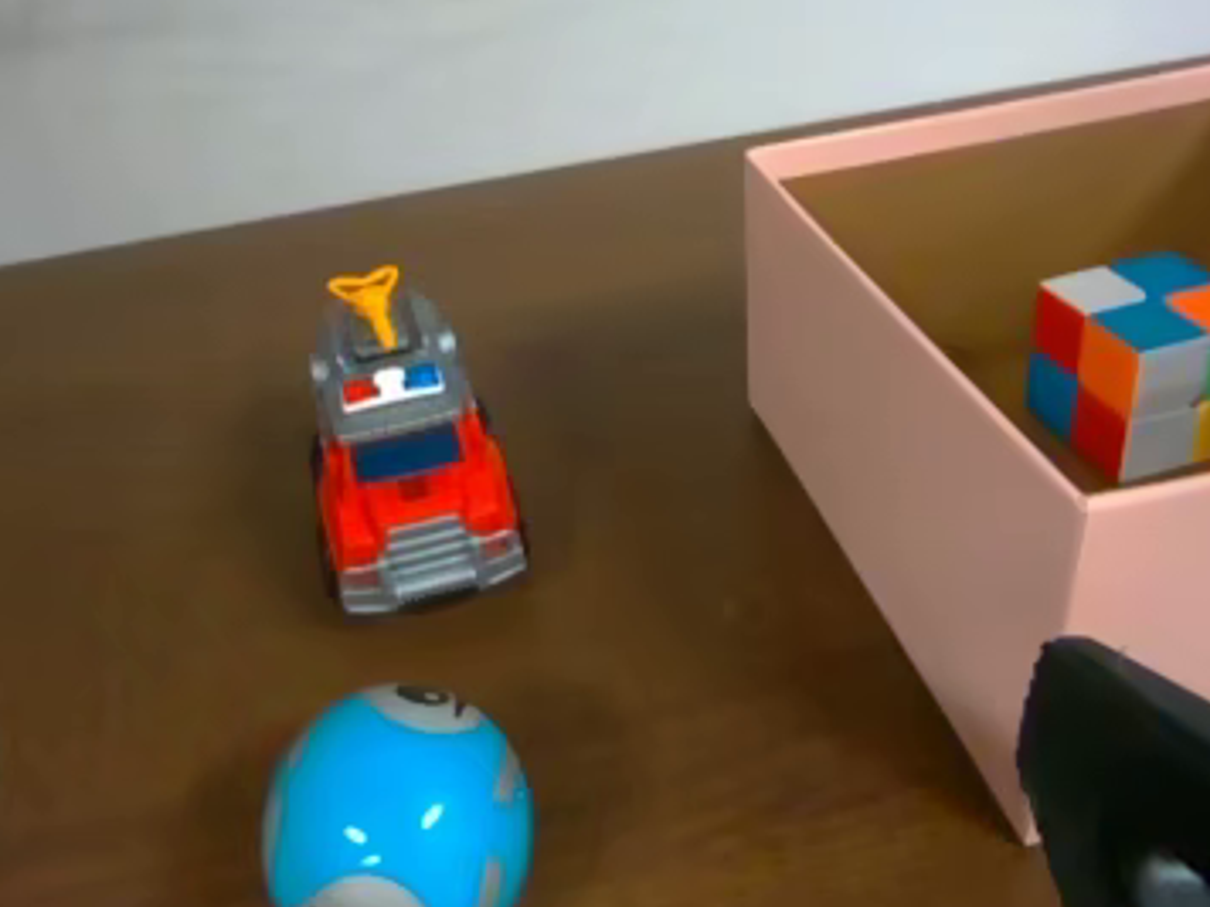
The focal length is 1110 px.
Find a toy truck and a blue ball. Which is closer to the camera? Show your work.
Toy truck: pixel (419, 514), depth: about 32.9 cm
Blue ball: pixel (395, 806), depth: about 22.7 cm
Comparison: 22.7 < 32.9
Closer: blue ball
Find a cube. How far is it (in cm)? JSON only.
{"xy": [1153, 365], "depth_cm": 33.0}
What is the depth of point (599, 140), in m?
0.637
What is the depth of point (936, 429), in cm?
26.2
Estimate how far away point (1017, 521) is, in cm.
23.2
